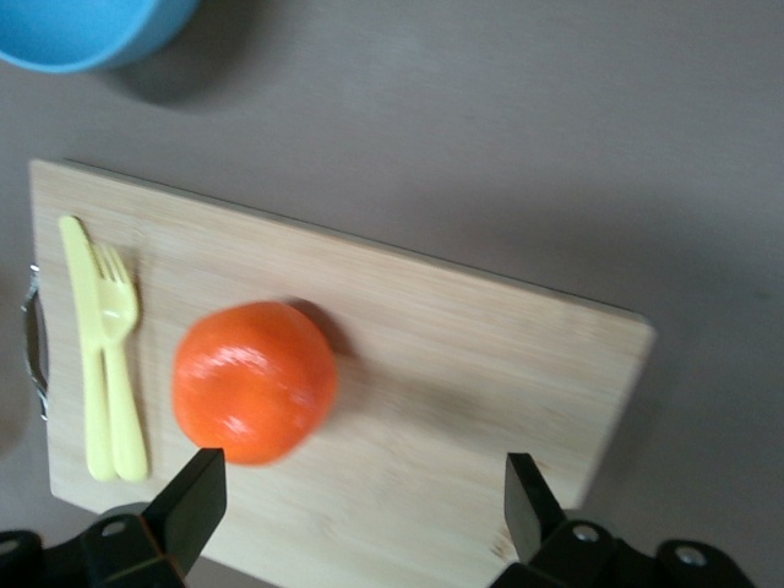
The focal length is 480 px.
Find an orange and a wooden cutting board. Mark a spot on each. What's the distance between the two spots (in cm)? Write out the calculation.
Orange: at (254, 384), depth ≈ 20.0 cm
Wooden cutting board: at (466, 381), depth ≈ 23.9 cm
Gap across the image ≈ 9.5 cm
Depth gap = 23.9 - 20.0 = 3.9 cm
Total distance = √(gap across the image² + depth gap²) = √(9.5² + 3.9²) = 10.3 cm
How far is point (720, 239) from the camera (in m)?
0.206
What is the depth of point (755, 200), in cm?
19.9
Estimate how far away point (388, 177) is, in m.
0.231
